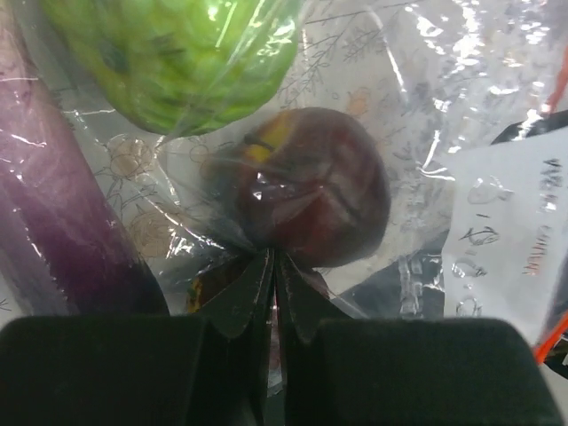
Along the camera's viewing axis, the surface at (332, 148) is 5.6 in out.
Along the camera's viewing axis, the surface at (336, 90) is 8.0 in out.
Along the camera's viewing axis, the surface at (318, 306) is 3.4 in out.
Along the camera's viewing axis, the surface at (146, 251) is 6.7 in out.
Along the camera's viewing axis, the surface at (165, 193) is 6.5 in out.
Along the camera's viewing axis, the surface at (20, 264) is 6.1 in out.
